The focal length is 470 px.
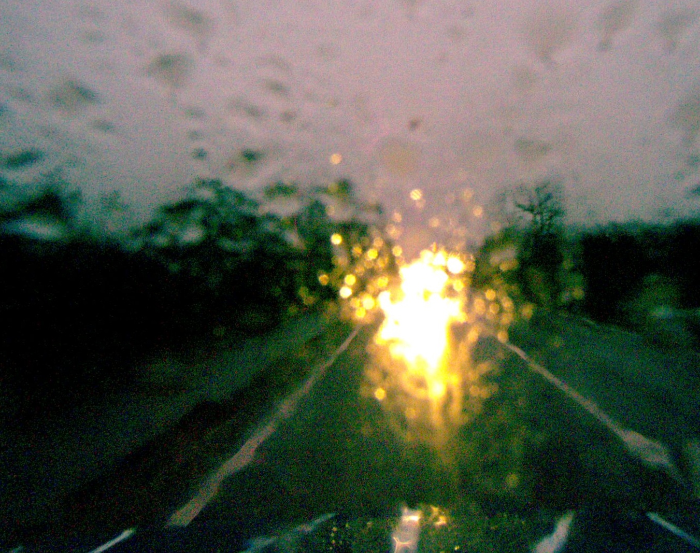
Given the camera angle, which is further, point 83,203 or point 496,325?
point 83,203

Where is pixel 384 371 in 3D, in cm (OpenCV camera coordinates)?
(62, 160, 793)

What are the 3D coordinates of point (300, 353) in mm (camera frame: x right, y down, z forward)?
(-1072, 1761, 11024)

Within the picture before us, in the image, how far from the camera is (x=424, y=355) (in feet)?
30.1

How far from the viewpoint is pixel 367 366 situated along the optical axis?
8535mm

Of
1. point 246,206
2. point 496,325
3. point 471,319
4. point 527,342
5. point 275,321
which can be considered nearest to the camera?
point 527,342

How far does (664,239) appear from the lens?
146ft

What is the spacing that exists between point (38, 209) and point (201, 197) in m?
24.3

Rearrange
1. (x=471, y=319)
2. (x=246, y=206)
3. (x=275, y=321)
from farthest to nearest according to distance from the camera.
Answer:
(x=246, y=206) → (x=275, y=321) → (x=471, y=319)

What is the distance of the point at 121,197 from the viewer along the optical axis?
76.5 metres

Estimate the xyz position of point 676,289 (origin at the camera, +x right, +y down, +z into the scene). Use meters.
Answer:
(22.20, 0.91, 29.41)

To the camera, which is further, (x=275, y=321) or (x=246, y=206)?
(x=246, y=206)

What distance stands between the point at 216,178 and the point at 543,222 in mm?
46128

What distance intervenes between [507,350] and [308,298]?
63.3 feet

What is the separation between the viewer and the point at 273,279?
22.2 meters

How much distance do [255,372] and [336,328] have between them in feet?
21.8

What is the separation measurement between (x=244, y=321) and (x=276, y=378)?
9197 millimetres

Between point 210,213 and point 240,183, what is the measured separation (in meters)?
7.38

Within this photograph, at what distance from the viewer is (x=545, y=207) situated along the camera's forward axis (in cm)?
3729

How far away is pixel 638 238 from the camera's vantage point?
46143 millimetres

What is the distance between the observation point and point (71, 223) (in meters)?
71.9

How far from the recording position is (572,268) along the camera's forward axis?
113 feet

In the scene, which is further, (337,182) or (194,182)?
(194,182)
